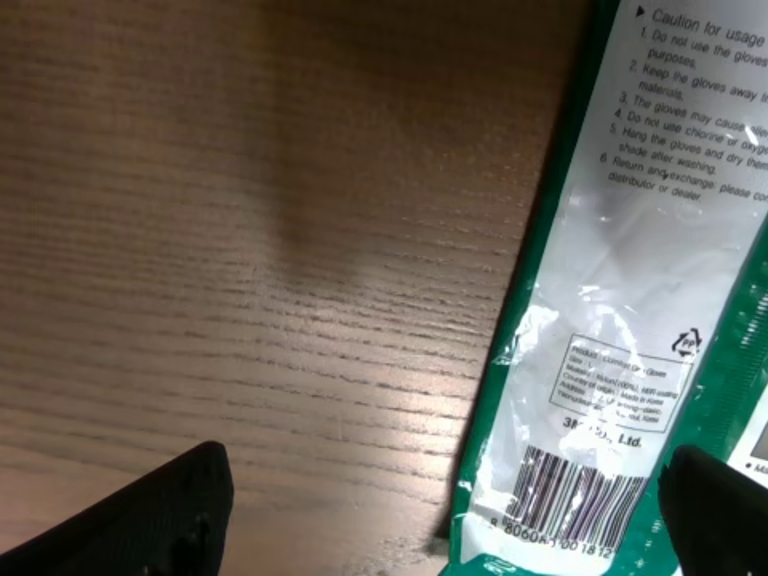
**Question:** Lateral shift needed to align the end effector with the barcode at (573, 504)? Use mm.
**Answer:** 39 mm right

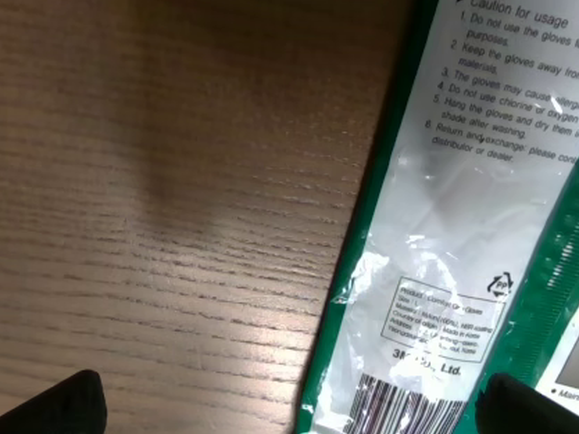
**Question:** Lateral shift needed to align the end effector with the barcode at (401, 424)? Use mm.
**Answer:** 39 mm right

